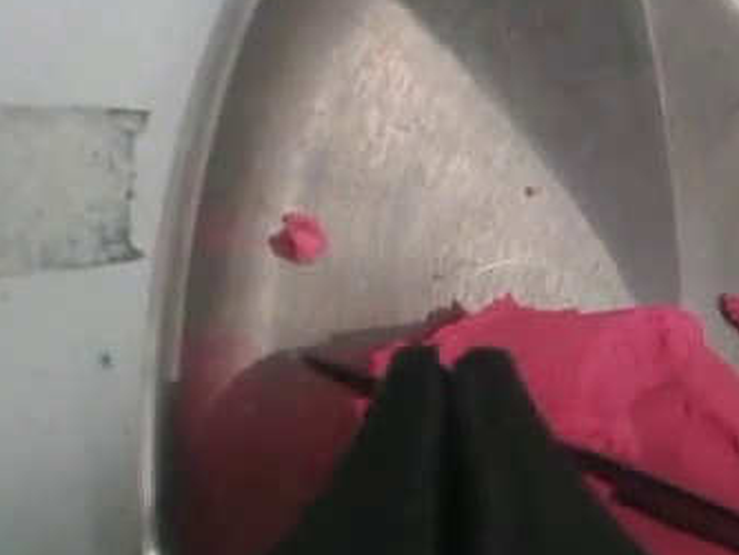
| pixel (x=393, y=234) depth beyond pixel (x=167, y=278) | 0.042 metres. |
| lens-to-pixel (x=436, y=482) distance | 0.091 metres. |
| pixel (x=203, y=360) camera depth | 0.139 metres. |
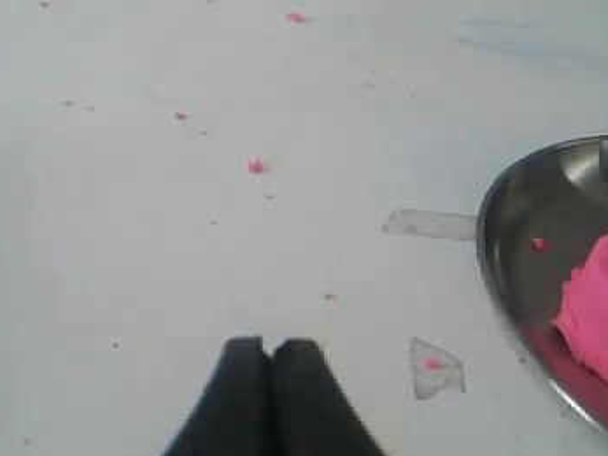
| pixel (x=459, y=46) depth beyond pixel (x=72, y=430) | 0.288 metres. |
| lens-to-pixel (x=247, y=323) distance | 0.352 metres. |
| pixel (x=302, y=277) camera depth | 0.378 metres. |
